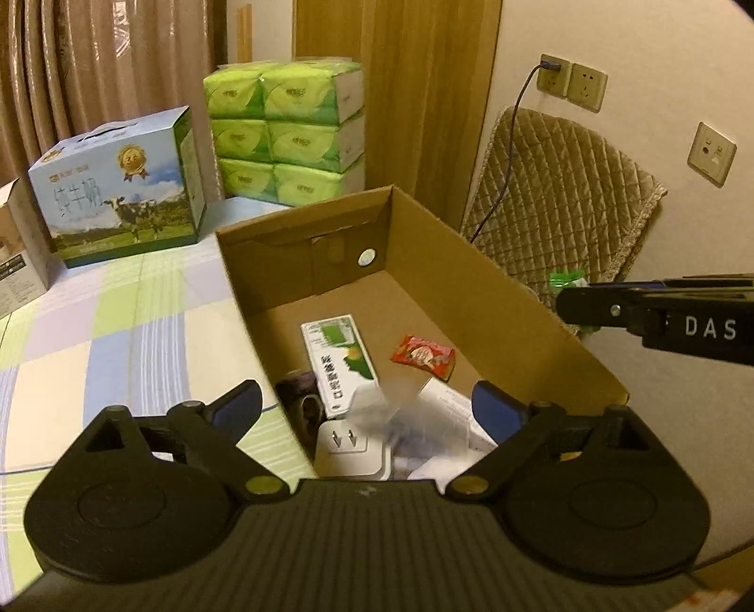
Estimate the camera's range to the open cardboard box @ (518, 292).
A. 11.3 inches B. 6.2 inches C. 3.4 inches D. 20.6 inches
A

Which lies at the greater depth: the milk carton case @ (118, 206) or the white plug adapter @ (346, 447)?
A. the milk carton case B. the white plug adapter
A

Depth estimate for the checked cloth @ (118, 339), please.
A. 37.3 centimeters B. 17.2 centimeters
A

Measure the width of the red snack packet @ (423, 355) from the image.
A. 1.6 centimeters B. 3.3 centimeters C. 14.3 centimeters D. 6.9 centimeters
B

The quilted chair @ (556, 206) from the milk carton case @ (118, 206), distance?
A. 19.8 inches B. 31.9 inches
B

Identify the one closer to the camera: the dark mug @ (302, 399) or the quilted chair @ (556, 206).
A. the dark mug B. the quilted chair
A

